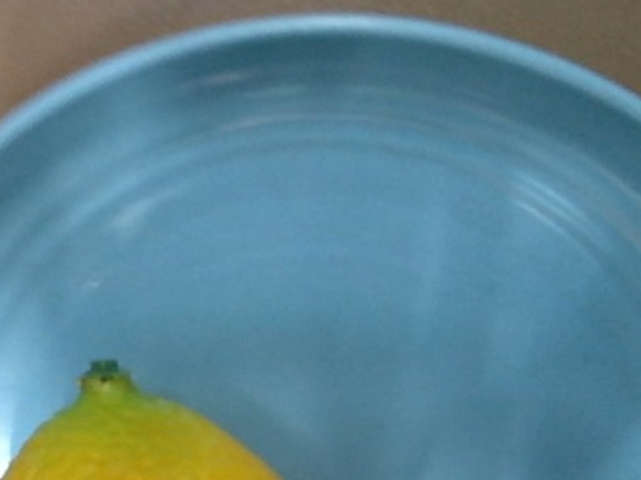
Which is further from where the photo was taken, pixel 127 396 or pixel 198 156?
pixel 198 156

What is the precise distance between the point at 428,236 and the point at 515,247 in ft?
0.052

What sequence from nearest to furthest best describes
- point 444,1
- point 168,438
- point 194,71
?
point 168,438 → point 194,71 → point 444,1

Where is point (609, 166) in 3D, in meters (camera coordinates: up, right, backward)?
(0.012, 0.048, -0.139)

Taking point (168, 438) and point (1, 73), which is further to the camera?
point (1, 73)

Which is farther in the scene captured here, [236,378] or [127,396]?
[236,378]

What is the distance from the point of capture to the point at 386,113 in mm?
143

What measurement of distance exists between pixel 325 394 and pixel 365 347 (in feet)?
0.041

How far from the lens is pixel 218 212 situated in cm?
15.0

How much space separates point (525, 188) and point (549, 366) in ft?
0.114

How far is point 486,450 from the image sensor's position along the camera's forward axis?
15.8cm

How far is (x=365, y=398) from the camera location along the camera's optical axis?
0.516ft

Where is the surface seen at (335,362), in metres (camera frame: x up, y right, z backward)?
(-0.025, 0.003, -0.156)

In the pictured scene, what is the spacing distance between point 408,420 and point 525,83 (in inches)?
2.65

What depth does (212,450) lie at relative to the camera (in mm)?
111

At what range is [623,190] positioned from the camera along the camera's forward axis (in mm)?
141

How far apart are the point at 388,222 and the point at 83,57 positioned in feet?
0.227

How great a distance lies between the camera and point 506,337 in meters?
0.154

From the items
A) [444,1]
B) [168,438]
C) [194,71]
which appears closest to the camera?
[168,438]

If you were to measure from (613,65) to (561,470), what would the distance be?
78 millimetres

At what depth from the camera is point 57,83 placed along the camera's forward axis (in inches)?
6.23

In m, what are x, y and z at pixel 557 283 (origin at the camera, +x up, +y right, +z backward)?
(-0.008, 0.044, -0.152)

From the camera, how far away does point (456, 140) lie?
0.145 metres
